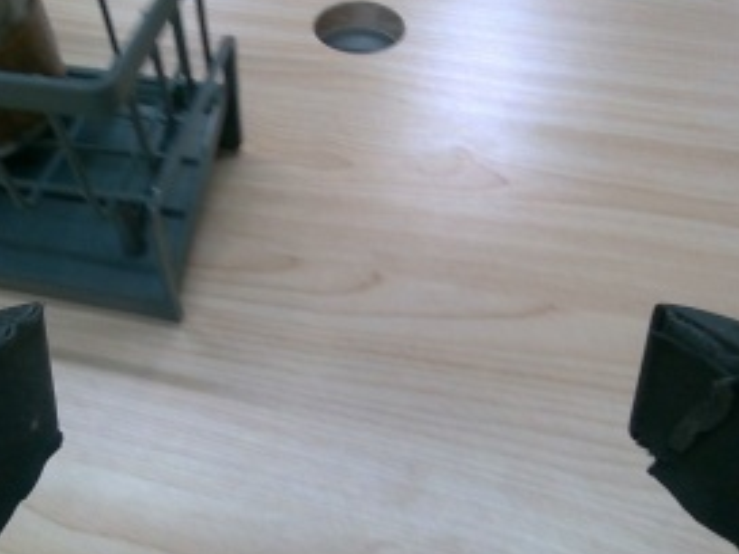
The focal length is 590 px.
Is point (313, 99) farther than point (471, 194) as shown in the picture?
Yes

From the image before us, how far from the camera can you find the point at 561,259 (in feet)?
0.806

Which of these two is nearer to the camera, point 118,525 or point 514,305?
point 118,525

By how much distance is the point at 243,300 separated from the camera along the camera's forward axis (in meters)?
0.222

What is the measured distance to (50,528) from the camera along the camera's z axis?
17.0 centimetres

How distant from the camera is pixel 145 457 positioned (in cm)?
18.5

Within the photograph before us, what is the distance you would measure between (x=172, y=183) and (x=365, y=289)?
3.30 inches

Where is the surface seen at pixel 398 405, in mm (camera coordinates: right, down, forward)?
(9, 44, 204)

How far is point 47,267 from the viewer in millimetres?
206

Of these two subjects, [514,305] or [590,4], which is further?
[590,4]

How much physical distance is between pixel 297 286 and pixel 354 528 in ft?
0.297

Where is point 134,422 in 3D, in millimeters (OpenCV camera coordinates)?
(-80, 49, 191)

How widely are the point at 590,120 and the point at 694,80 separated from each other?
2.57 inches

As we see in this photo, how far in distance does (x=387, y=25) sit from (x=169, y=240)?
0.676ft

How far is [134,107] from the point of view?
0.152 m

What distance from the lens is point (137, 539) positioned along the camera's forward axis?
0.171 metres

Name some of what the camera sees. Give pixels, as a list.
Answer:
- wire basket (55, 251)

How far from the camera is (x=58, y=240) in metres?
0.209
